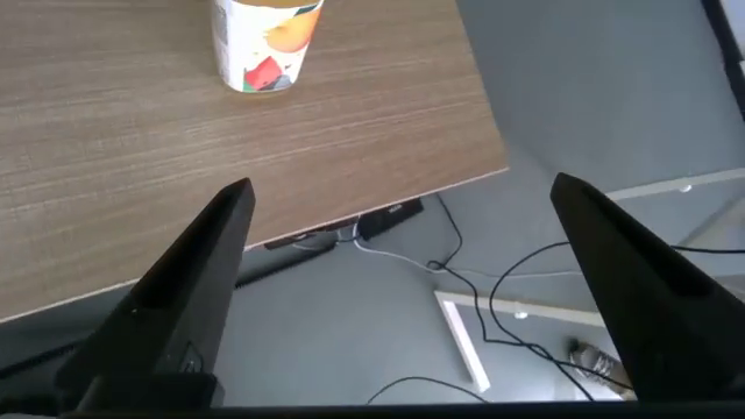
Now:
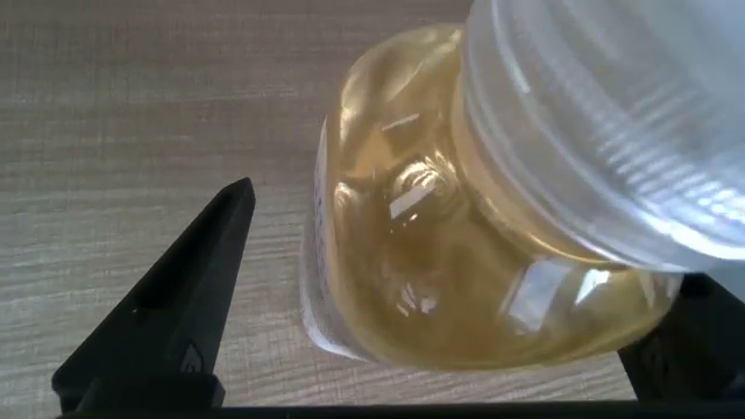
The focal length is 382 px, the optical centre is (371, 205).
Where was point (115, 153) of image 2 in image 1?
out of view
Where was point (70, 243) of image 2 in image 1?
[61, 34]
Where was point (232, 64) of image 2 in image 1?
out of view
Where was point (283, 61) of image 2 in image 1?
out of view
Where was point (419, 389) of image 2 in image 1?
[296, 119]
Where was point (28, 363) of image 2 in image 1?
[60, 101]
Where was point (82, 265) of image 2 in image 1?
[74, 48]
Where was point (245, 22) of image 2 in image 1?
out of view
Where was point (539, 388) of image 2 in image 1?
[368, 120]
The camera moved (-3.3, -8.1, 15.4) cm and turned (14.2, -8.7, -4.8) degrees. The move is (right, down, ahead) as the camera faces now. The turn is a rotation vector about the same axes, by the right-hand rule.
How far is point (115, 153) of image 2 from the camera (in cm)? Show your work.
Match in image 1: out of view, so can't triangulate
Estimated depth ≈ 18.7 cm
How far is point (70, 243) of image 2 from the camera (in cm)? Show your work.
Match in image 1: (61, 34)
Lens distortion: small
With the camera's turn undone = (61, 34) rotated by (-14.2, 8.7, 4.8) degrees = (174, 130)
Disparity in y = 130 - 243 = -113 px
Pixels from centre = 130 - 205 = -75 px
Depth = (focal length * move down - pixels from centre * move ahead) / disparity = (382 * (-8.1) - (-75) * 15.4) / (-113) = (-3094.2 - (-1155)) / (-113) = -1939.2 / (-113) = 17.2 cm
